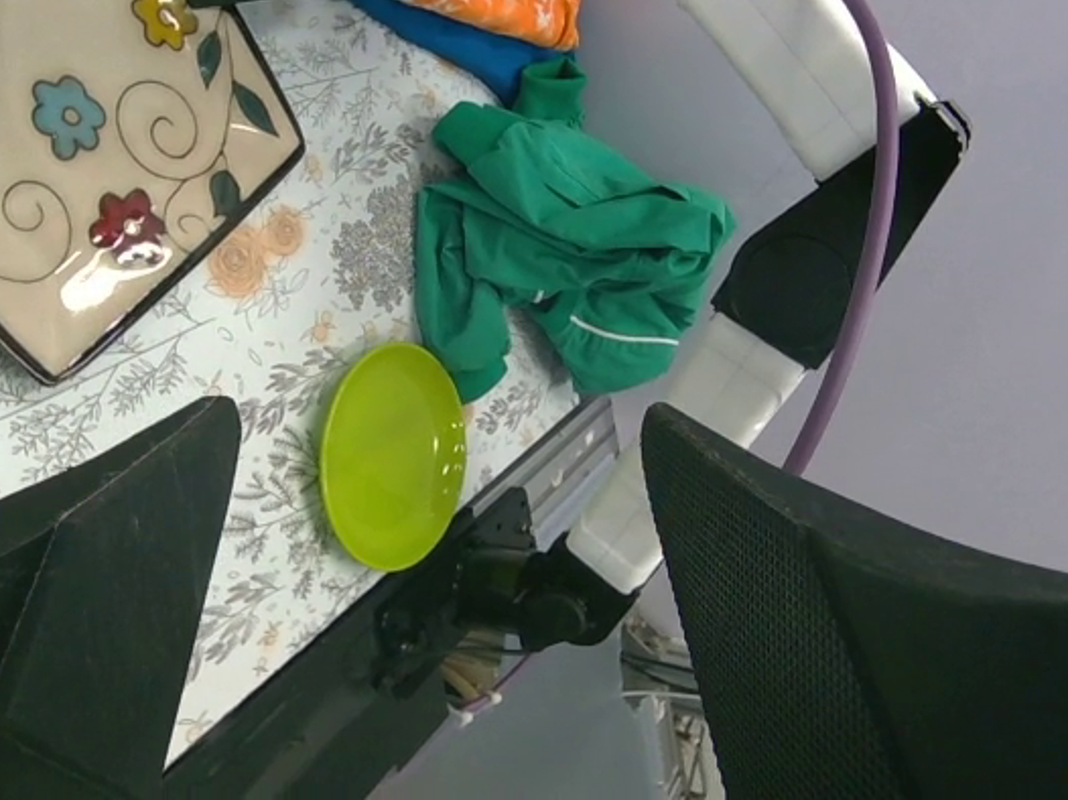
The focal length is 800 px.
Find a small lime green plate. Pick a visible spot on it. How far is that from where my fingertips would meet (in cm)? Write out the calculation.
Where the fingertips would meet: at (433, 416), depth ≈ 14.9 cm
Small lime green plate: at (392, 453), depth ≈ 54.5 cm
Ahead = object depth - fingertip depth = 54.5 - 14.9 = 39.6 cm
Right of the fingertips ≈ -3.1 cm
Down from the fingertips ≈ 7.3 cm
Distance = √(ahead² + right² + down²) = √(39.6² + (-3.1)² + 7.3²) = 40.4 cm
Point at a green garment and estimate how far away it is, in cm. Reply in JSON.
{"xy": [579, 252], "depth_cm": 57.3}
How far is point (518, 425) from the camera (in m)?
0.698
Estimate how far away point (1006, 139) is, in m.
0.577
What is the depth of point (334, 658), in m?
0.502
